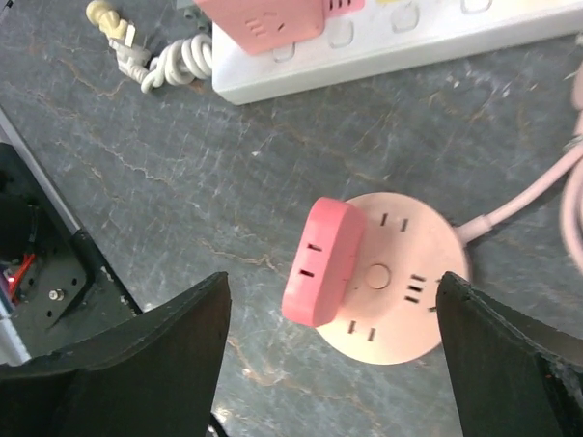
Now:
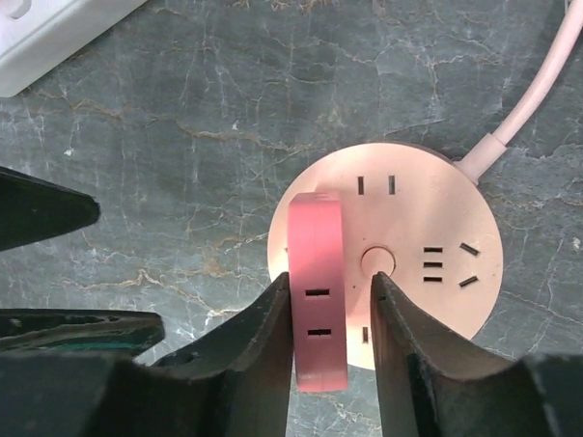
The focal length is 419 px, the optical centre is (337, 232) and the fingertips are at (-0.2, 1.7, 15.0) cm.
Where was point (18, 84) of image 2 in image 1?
[247, 99]
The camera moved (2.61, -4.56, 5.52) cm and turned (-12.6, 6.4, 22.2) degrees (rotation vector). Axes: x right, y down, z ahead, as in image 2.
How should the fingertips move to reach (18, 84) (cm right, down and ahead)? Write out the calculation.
Match in image 1: (247, 99)
Lens distortion: small
Without the rotation = (247, 99) rotated by (12.6, -6.4, -22.2) degrees = (117, 45)
Parallax in x = 117 − 18 = 99 px
Pixels from centre = 117 − 337 = -220 px
Depth = (focal length × move right − pixels from centre × move ahead) / parallax = (419 × 2.61 − (-220) × 5.52) / 99 = (1093.59 − (-1214.4)) / 99 = 2307.99 / 99 = 23.3 cm
Right of the camera ≈ -18.0 cm
Down from the camera ≈ -8.3 cm
Offset = (right, down, depth) − fingertips = (-18.0, -8.3, 23.3) − (-0.2, 1.7, 15.0) = (-17.8, -10.0, 8.3) cm
Between the fingers? no
